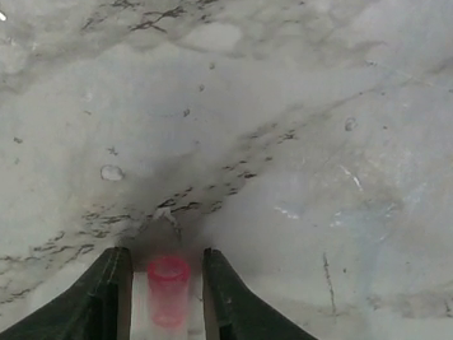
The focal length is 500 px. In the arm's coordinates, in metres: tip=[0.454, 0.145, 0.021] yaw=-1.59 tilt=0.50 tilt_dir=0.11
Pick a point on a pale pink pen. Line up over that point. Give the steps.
Pale pink pen: pixel (168, 271)
Spot straight below the gripper: (165, 260)
Error right in the picture ≈ 0.001 m
Error up in the picture ≈ -0.003 m
Picture right, in the arm's axes = (cos(yaw), sin(yaw)) = (cos(-1.59), sin(-1.59)) = (-0.019, -1.000)
Picture up, in the arm's axes = (-sin(yaw), cos(yaw)) = (1.000, -0.019)
Move = error right × picture right + error up × picture up = 0.001 × (-0.019, -1.000) + (-0.003) × (1.000, -0.019) = (-0.003, -0.001) m
Target = tip + move = (0.454, 0.145) + (-0.003, -0.001) = (0.451, 0.144) m
Distance to move = √((-0.003)² + (-0.001)²) = 0.003 m
Lined up before moving (within 0.02 m)? 0.003 < 0.02, so yes
